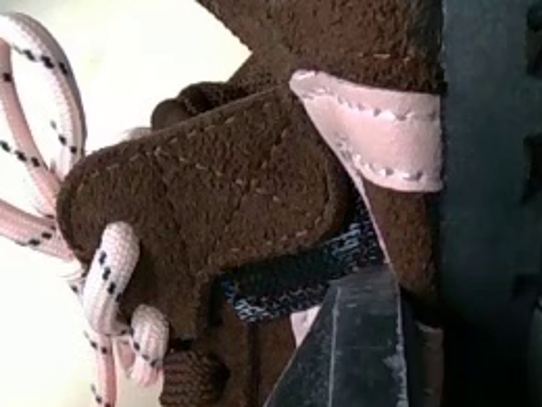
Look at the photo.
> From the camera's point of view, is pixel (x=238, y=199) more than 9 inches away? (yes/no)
no
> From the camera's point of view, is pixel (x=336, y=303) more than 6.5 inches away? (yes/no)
no
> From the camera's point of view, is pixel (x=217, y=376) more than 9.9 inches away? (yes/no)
no
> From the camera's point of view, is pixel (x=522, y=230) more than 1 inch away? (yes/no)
yes
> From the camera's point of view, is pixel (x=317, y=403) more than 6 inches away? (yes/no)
no
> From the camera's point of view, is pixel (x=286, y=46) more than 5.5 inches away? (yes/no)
no
